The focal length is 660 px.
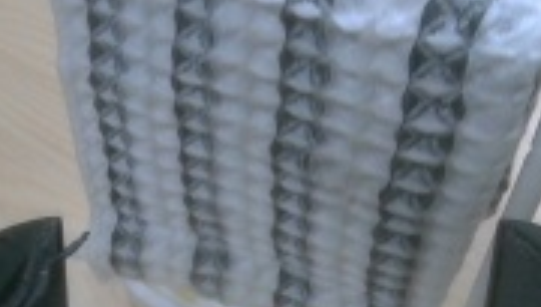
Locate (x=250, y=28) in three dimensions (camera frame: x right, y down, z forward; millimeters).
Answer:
(-5, -31, 169)

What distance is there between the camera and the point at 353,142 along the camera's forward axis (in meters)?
0.174

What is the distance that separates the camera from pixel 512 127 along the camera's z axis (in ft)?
0.492

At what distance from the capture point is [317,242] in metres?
0.210

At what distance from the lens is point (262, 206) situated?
0.212 meters

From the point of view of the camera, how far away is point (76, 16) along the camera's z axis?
20.1cm

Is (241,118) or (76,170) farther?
(76,170)

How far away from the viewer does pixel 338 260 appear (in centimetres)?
21.2

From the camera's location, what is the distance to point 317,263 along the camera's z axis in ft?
0.721

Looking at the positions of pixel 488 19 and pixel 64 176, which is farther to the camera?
pixel 64 176

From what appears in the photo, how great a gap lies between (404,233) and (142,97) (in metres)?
0.090

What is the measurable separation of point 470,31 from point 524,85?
0.016 metres

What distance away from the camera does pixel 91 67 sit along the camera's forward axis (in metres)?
0.209

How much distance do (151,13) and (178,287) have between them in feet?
0.380

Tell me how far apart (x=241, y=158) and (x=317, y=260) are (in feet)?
0.148

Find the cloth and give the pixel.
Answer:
[287, 109]

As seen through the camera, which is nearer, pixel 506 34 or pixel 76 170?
pixel 506 34

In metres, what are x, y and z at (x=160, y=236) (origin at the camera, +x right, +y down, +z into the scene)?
(-0.042, 0.032, 0.245)
